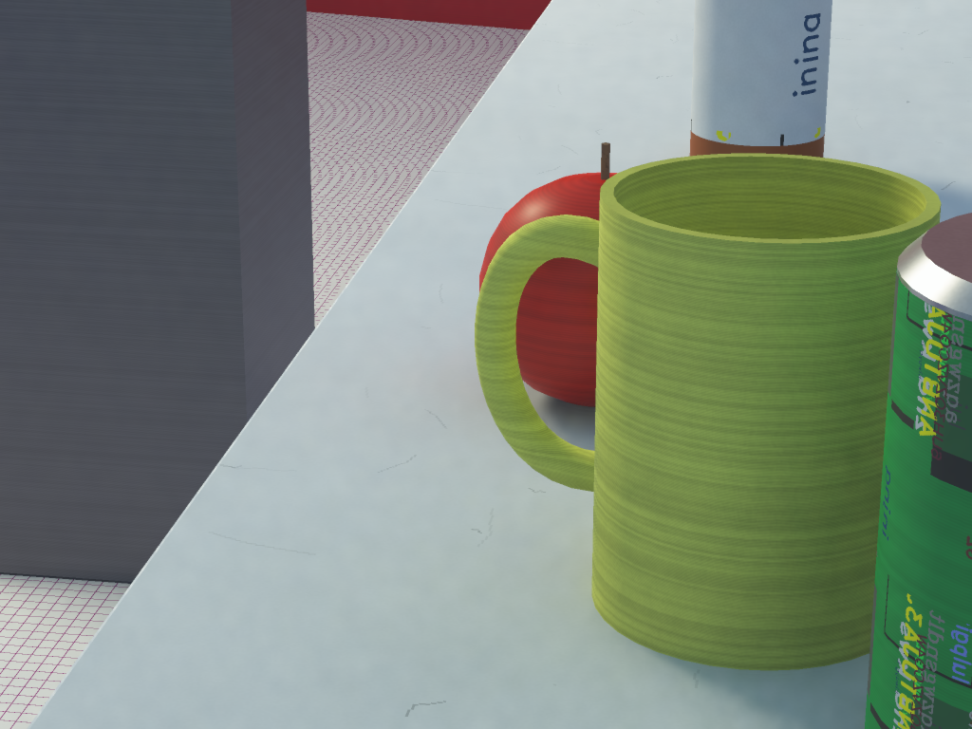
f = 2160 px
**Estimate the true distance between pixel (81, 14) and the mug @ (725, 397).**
1.426 metres.

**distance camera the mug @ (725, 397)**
0.450 metres.

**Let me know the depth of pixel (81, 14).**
1.791 metres.

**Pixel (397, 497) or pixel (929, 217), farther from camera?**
Pixel (397, 497).

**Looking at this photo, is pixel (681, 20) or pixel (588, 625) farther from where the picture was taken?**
Pixel (681, 20).

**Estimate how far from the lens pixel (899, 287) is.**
0.387 metres.

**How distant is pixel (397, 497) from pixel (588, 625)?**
0.086 metres.

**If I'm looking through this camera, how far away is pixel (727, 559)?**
0.462 metres.

